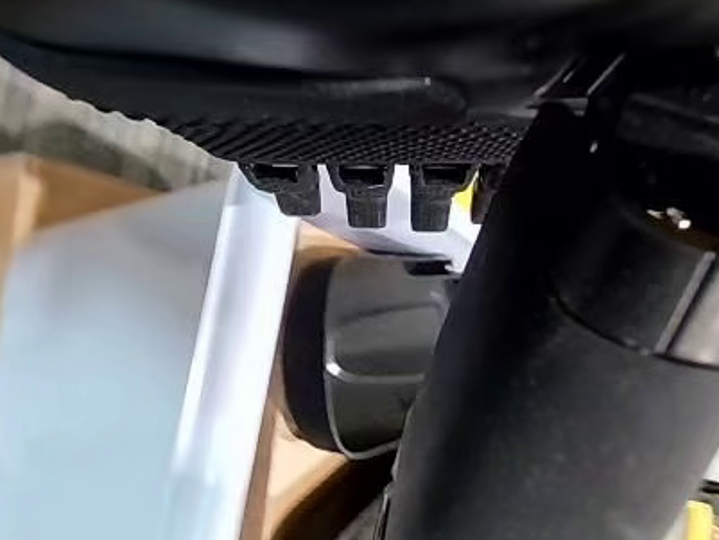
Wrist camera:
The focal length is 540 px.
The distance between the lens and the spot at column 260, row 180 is 140 millimeters.
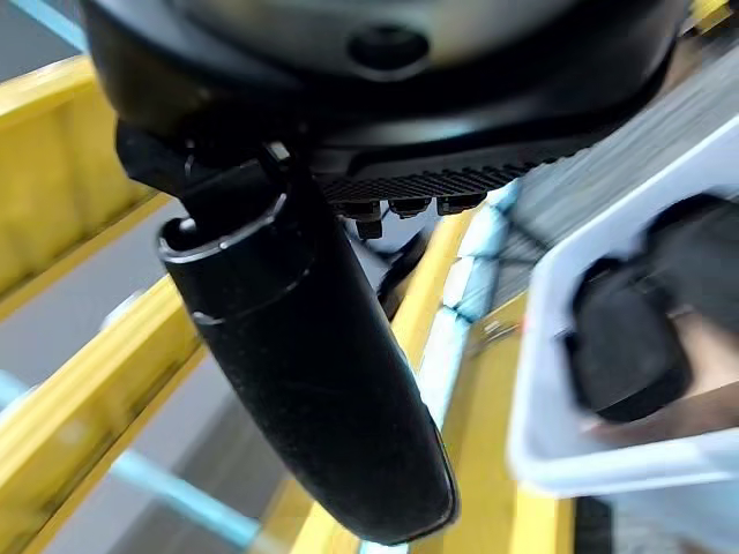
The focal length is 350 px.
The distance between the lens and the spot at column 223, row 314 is 58 millimeters.
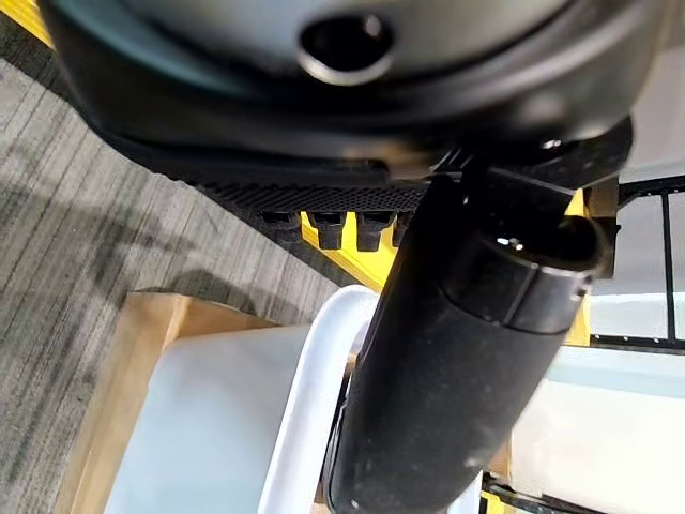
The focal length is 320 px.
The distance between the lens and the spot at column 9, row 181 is 397 millimeters.
